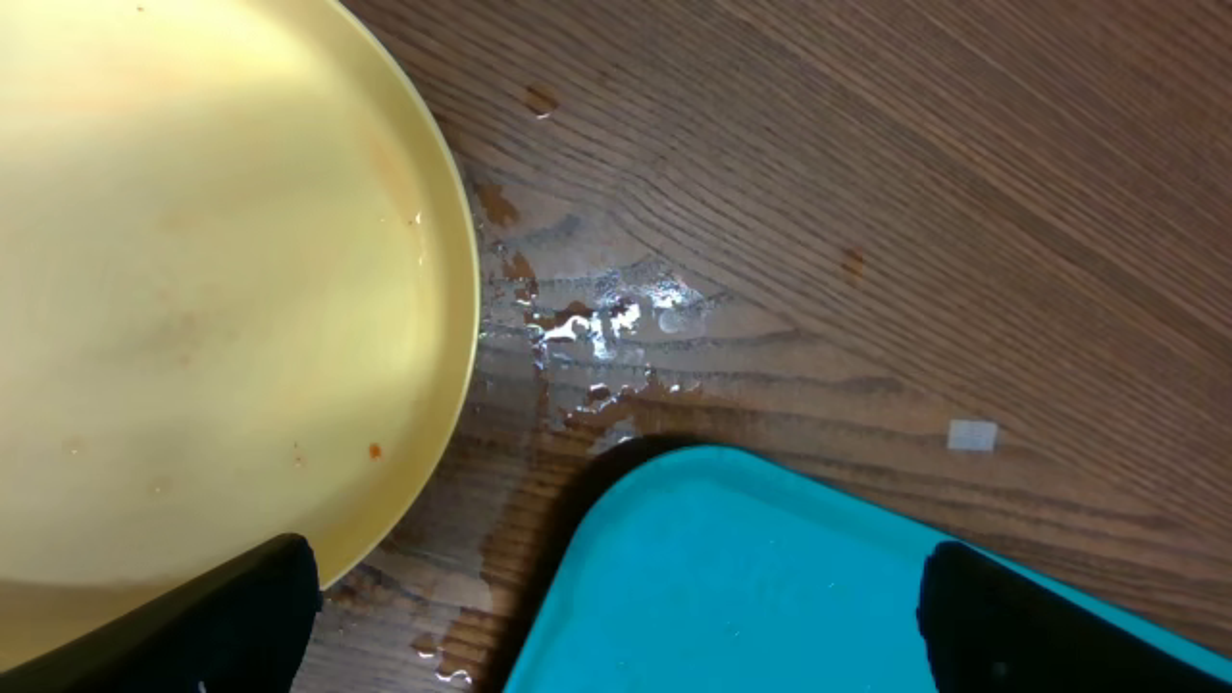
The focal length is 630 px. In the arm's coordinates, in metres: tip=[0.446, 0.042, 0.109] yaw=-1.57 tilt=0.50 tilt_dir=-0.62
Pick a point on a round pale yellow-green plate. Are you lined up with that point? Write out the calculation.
Round pale yellow-green plate: pixel (241, 276)
Spot straight below the gripper: (507, 433)
Offset right in the image ~ -0.075 m
Offset up in the image ~ 0.048 m
Image right, in the arm's axes = (cos(yaw), sin(yaw)) = (cos(-1.57), sin(-1.57)) = (0.001, -1.000)
Image up, in the arm's axes = (-sin(yaw), cos(yaw)) = (1.000, 0.001)
Move = offset right * image right + offset up * image up = -0.075 * (0.001, -1.000) + 0.048 * (1.000, 0.001) = (0.048, 0.075) m
Target = tip + move = (0.446, 0.042) + (0.048, 0.075) = (0.494, 0.117) m
Length of the move = sqrt(0.048**2 + 0.075**2) = 0.089 m
Lined up (within 0.02 m)? 0.089 >= 0.02, so no
